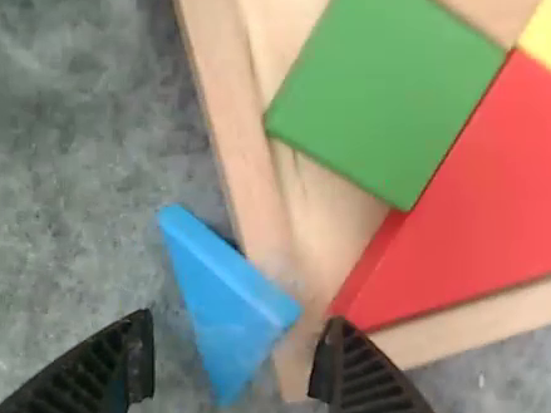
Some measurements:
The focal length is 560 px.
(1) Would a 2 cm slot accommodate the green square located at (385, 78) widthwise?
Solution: Nope.
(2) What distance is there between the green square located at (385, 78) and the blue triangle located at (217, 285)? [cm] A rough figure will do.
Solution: It comes to 6 cm.
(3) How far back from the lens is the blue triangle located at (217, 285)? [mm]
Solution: 123 mm.
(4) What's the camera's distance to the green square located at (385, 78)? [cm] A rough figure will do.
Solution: Roughly 12 cm from the viewpoint.
